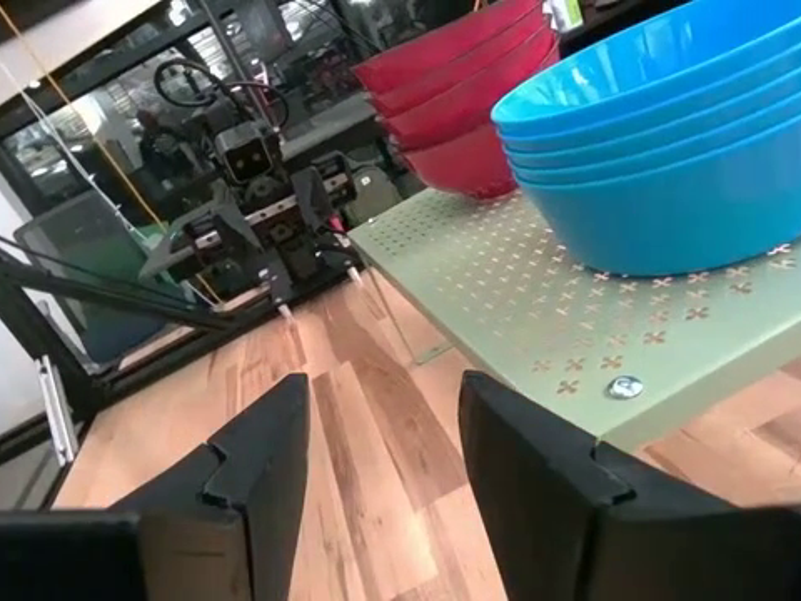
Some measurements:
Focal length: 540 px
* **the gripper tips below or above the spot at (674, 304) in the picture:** below
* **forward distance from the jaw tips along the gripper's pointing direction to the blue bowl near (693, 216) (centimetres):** 7.1
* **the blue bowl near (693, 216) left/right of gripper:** right
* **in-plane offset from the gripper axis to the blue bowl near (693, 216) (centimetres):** right: 10.0, up: 2.2
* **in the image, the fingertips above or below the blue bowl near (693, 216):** below
